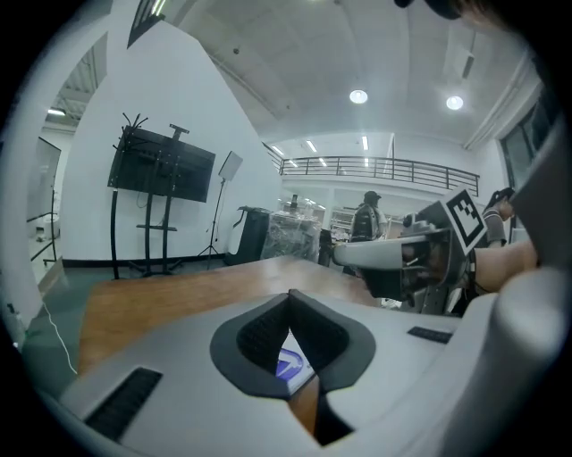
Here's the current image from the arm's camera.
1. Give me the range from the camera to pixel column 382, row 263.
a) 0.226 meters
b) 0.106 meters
b)
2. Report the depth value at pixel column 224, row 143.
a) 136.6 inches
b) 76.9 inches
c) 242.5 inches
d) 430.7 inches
b)
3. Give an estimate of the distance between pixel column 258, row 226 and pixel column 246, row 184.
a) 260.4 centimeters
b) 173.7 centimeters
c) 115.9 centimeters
c)
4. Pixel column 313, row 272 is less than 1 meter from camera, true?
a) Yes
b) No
a)
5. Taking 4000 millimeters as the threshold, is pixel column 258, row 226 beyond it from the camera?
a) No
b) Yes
a)
